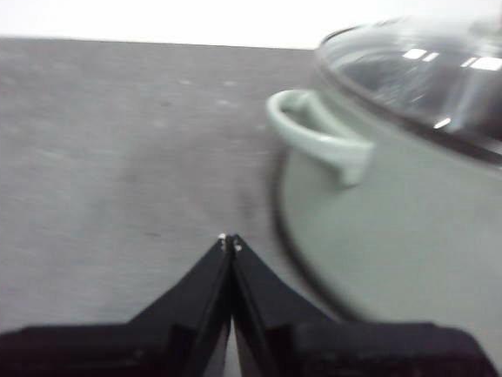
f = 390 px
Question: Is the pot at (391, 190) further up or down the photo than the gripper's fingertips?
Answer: up

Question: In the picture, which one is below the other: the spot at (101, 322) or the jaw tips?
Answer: the spot at (101, 322)

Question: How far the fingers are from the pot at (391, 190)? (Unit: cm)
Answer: 11.2 cm

